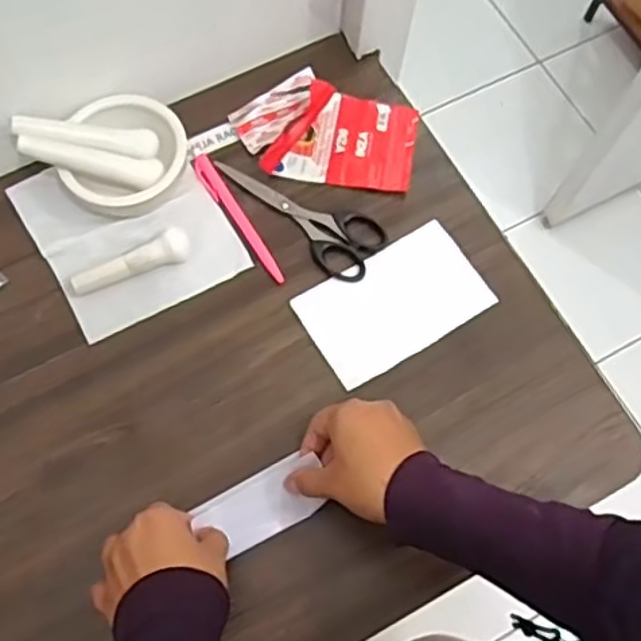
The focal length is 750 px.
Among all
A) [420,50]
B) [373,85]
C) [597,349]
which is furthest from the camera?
[420,50]

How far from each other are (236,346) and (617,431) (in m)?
0.289

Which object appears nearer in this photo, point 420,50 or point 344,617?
point 344,617

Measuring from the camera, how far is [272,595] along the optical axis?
19.94 inches

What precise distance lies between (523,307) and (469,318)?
0.042m

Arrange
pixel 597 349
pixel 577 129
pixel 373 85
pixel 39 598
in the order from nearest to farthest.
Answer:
1. pixel 39 598
2. pixel 373 85
3. pixel 597 349
4. pixel 577 129

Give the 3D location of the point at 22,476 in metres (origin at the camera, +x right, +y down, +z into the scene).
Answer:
(-0.210, 0.110, 0.524)

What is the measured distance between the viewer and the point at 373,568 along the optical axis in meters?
0.515

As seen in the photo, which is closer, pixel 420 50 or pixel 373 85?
pixel 373 85

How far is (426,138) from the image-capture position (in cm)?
64.1

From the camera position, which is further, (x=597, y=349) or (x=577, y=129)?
(x=577, y=129)

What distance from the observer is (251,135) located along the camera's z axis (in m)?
0.636

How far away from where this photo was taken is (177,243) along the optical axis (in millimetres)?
574

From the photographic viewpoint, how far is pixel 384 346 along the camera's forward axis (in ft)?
1.865

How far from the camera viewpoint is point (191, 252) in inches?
23.05

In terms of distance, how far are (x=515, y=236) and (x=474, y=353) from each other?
97.9 cm

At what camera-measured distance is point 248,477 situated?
0.532 meters

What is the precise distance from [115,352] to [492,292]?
11.49 inches

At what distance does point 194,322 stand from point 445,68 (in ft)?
4.654

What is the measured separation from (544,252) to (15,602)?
122.9cm

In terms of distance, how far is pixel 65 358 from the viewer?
0.559 meters

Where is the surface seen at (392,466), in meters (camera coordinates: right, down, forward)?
(0.043, 0.087, 0.447)

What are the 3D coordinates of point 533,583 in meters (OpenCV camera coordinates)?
(0.106, 0.131, 0.373)
